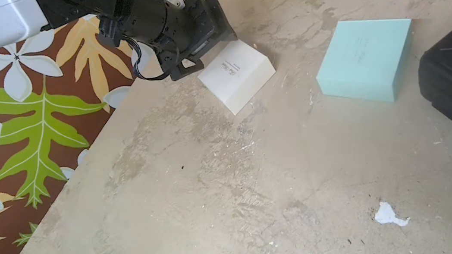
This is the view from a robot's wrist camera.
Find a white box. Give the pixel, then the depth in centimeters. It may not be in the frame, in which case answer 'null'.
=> (238, 74), 45 cm
